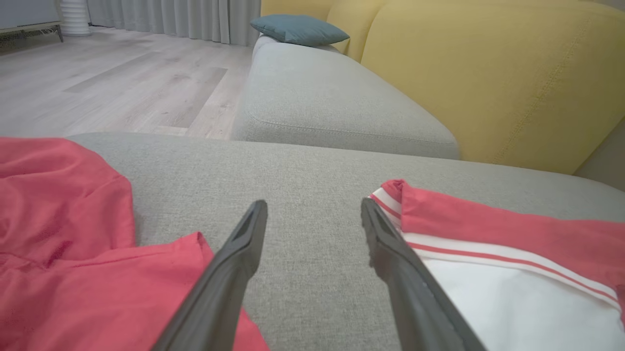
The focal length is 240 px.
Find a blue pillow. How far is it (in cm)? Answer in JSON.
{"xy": [298, 29], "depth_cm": 135.5}
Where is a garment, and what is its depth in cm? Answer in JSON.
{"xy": [488, 233], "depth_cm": 18.2}
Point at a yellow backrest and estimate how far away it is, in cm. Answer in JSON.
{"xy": [488, 73], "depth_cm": 57.4}
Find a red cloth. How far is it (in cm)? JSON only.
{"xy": [63, 233], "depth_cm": 14.2}
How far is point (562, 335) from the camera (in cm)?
13.4
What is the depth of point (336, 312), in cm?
14.7
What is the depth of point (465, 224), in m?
0.181
